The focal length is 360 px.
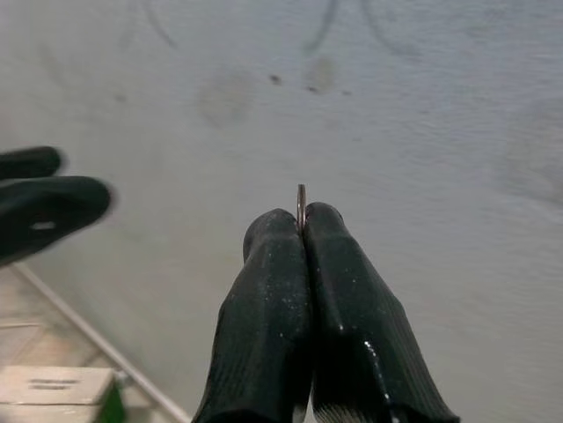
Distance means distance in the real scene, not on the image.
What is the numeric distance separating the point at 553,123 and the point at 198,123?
30.3 centimetres

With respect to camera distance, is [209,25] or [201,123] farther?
[201,123]

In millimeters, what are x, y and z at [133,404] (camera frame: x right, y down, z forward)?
(-377, 525, 921)

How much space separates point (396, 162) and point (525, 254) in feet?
0.325

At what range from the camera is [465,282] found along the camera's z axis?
253 millimetres

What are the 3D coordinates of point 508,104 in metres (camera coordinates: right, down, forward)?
(0.127, -0.054, 0.196)

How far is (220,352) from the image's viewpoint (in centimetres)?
5.6

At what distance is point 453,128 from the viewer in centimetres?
21.9

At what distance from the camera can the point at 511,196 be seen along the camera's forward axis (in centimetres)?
21.3

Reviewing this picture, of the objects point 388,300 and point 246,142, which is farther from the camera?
point 246,142

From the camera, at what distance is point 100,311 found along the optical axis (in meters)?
1.018

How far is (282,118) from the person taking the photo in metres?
0.302

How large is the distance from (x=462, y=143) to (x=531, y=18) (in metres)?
0.070

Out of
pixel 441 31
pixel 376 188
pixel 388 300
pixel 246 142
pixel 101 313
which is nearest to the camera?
pixel 388 300

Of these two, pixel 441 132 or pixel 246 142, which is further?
pixel 246 142

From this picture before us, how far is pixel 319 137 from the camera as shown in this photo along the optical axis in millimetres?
285

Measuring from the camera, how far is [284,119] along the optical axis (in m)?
0.301

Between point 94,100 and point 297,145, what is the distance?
1.209 ft

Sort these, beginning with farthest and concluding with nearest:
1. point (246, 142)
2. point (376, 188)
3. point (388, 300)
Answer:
point (246, 142) > point (376, 188) > point (388, 300)

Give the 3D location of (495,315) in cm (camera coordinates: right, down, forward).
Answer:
(15.4, 7.9, 24.9)

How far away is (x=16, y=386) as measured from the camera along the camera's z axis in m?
0.861

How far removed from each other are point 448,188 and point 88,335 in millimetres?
1308

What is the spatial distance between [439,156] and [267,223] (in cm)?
18.2
